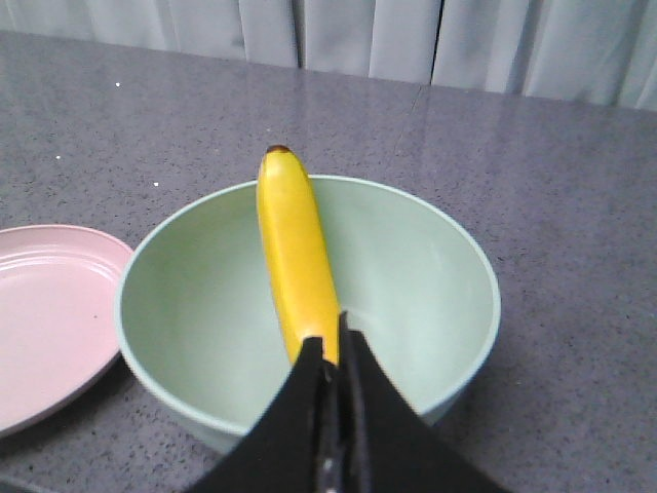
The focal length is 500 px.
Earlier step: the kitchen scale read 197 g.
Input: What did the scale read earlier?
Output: 197 g
Input: Is pixel (x=122, y=296) less than 0.5 meters away from where the picture was taken? Reply YES or NO.
Output: YES
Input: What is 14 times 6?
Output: 14 times 6 is 84.
Input: Give the depth of the green bowl at pixel (x=411, y=267) relative to the camera.
Output: Roughly 0.336 meters
Input: What depth would a depth sensor at the camera report for pixel (x=546, y=99)?
Output: Roughly 0.687 meters
Input: how far between the green bowl at pixel (x=411, y=267) and pixel (x=60, y=142)
Output: Roughly 0.455 meters
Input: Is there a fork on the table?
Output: No, there is no fork in view.
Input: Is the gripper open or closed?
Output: It looks closed.
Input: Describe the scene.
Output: A pale green bowl holding a yellow banana-like object sits on a dark speckled surface. Part of a pink plate is visible at the left, and a dark gripper reaches in from the bottom. Whitish vertical panels are visible at the back.
